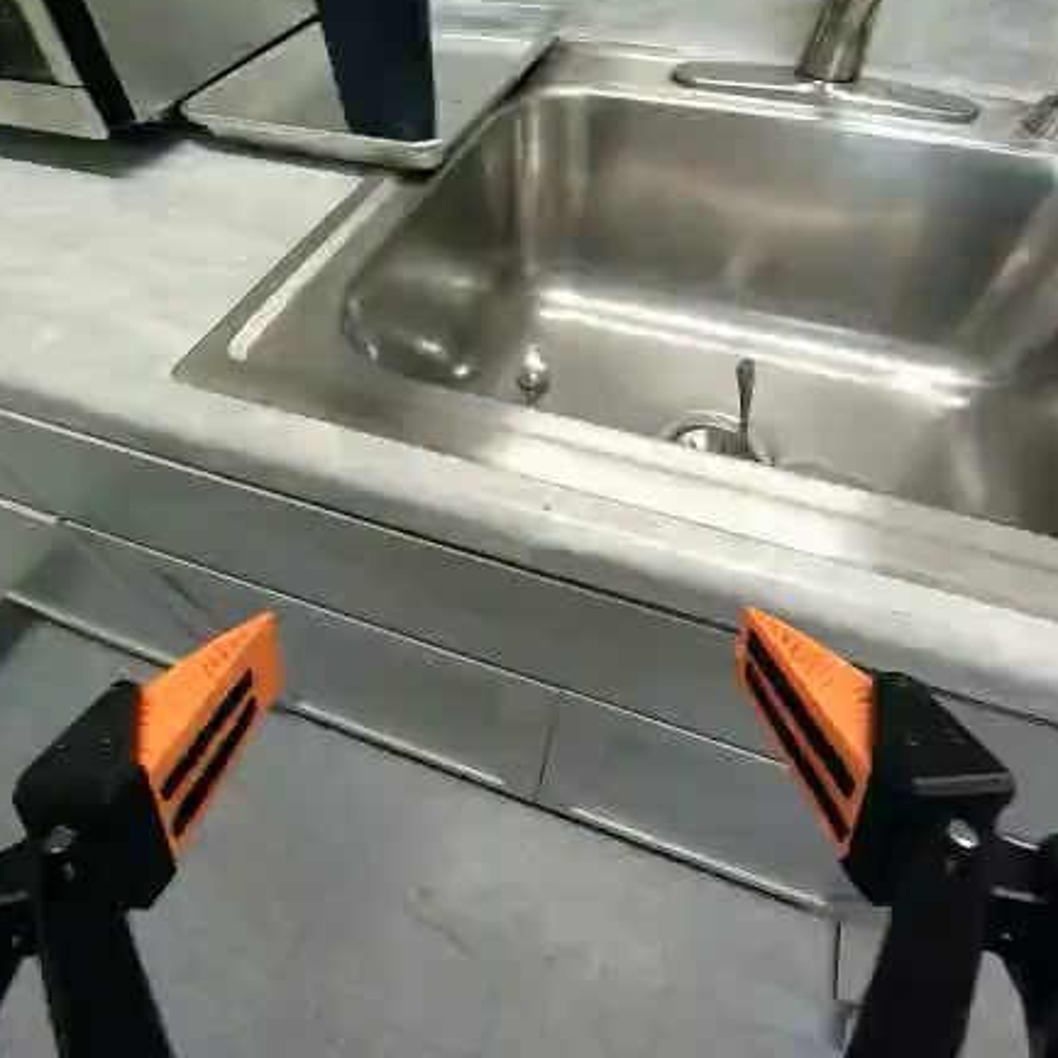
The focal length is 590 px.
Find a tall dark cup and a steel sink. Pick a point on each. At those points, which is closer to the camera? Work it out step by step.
Tall dark cup: pixel (367, 3), depth ≈ 37.9 cm
Steel sink: pixel (824, 252), depth ≈ 56.3 cm
Compare the depths: 37.9 < 56.3
Answer: tall dark cup
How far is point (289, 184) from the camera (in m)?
0.44
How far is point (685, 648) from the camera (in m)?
0.29
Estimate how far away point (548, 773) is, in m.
0.72
